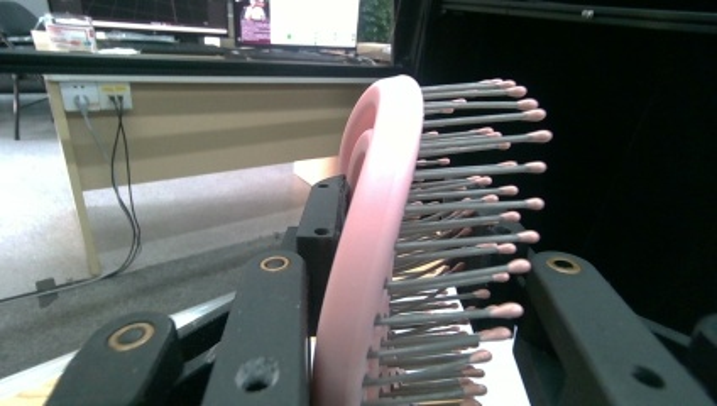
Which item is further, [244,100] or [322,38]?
[322,38]

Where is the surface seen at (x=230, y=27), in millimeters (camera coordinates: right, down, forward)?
(-537, -738, 1537)

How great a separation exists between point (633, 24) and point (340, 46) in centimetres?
129.2

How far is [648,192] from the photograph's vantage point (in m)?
0.951

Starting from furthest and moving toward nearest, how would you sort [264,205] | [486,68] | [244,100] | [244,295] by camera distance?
[264,205] > [244,100] > [486,68] > [244,295]

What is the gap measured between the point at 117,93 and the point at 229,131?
15.08 inches

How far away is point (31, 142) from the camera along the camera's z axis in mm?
2265

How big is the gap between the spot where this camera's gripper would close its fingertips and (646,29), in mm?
1088

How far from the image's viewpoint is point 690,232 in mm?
904

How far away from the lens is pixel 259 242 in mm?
1639

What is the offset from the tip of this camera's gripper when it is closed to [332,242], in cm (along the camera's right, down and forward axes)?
(-1.6, 0.7, -2.9)

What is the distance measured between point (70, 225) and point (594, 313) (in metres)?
1.988

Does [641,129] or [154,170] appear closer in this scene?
[641,129]

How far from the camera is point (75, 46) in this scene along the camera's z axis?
1119 millimetres

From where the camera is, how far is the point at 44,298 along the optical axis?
1217 millimetres

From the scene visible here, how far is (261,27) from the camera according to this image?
160.4cm

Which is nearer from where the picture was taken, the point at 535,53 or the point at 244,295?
the point at 244,295

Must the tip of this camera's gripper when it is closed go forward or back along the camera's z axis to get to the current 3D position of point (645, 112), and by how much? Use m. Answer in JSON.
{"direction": "forward", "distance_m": 0.808}

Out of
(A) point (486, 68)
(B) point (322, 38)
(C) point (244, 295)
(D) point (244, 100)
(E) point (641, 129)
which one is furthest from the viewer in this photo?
(B) point (322, 38)

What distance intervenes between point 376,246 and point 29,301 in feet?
5.235

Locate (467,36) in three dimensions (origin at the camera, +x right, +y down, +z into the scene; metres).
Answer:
(0.368, -0.563, 1.233)

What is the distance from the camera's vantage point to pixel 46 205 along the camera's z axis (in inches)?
66.56

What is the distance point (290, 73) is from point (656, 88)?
94.8cm

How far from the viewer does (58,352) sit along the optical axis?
1.051 m

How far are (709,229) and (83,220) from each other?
6.041ft

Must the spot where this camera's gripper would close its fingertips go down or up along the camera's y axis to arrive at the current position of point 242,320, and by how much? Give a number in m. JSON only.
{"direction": "down", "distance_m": 0.017}

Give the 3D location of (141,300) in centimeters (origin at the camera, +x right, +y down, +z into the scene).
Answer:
(-75.1, 33.5, 126.1)
